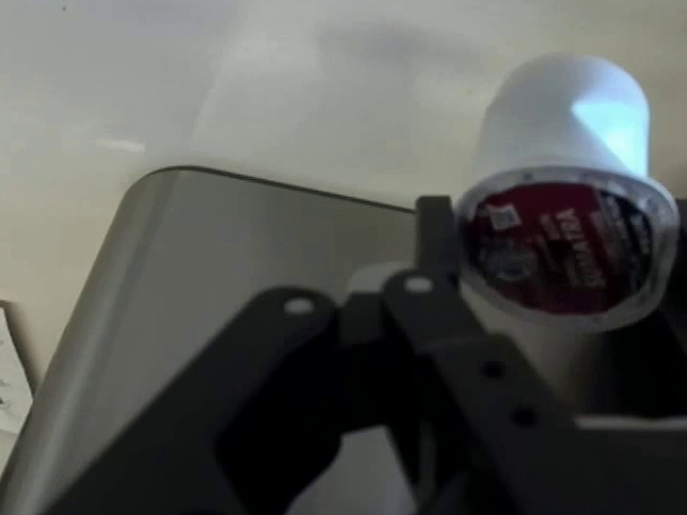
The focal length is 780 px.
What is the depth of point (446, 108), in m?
0.305
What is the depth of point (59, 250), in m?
0.384
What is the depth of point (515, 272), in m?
0.165
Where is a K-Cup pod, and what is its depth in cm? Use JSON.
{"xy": [566, 214], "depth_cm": 15.6}
